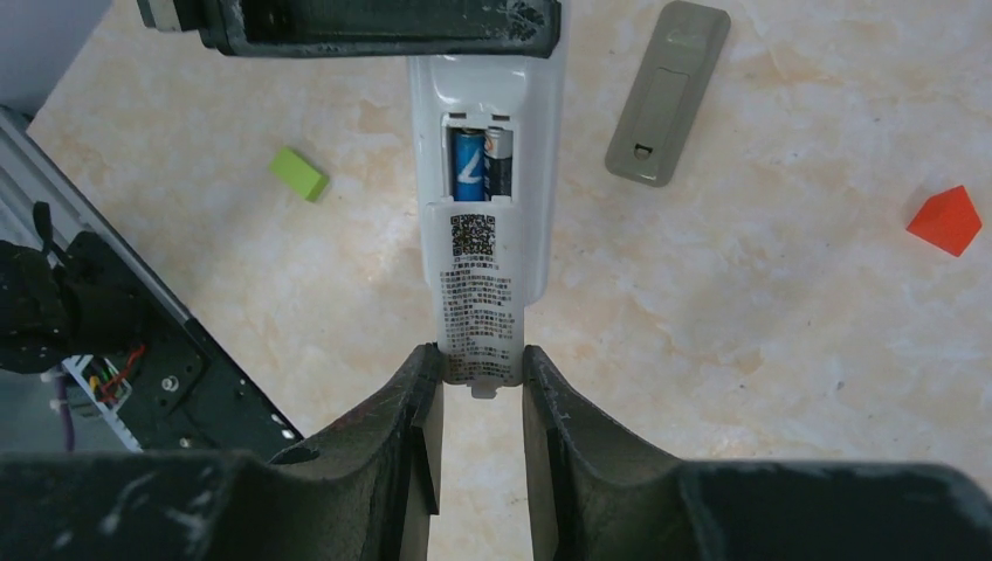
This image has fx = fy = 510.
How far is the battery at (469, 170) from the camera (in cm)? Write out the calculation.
Actual size: about 1.7 cm
Endpoints: (469, 130), (469, 200)
Apparent size = 200 - 130 = 70 px
Depth = focal length * actual size / apparent size = 510 * 1.7 / 70 = 12.4 cm
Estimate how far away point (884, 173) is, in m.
0.335
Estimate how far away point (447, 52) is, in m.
0.130
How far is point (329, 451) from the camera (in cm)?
7.2
